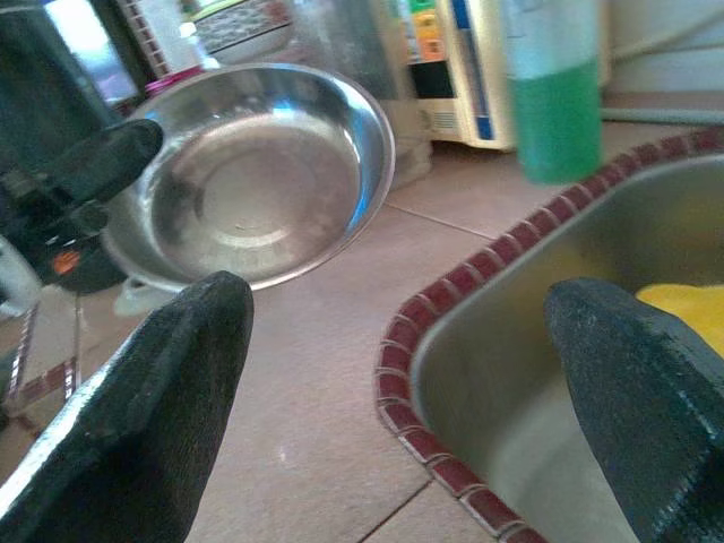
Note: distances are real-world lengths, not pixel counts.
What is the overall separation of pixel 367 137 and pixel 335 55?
0.584 ft

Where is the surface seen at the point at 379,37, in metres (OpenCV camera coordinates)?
(0.015, -0.199, 0.392)

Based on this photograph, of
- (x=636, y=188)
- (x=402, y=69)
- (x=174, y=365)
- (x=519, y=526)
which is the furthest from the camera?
(x=402, y=69)

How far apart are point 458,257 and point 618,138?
18.9cm

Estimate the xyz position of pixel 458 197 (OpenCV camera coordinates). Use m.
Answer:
(0.081, -0.059, 0.382)

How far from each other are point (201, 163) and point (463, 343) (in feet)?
0.641

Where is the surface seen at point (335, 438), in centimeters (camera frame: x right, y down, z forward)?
(-1.2, 7.9, 21.0)

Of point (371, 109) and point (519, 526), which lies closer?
point (519, 526)

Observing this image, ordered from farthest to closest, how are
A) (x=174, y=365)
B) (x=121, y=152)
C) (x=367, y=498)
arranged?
(x=121, y=152) → (x=367, y=498) → (x=174, y=365)

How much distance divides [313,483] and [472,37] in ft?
1.053

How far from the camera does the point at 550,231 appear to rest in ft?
1.029

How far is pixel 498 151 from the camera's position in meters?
0.436

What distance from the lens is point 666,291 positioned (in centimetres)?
36.0

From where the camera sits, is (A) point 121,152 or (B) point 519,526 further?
(A) point 121,152

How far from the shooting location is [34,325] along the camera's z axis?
0.457 meters

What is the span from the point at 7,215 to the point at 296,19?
29.0cm

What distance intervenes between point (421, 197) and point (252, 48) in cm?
21.2

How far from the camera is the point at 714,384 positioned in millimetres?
60

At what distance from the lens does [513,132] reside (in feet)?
1.195

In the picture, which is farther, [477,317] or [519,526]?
[477,317]

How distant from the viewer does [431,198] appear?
0.398m

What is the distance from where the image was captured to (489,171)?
40.5 centimetres

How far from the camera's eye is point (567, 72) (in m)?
0.301
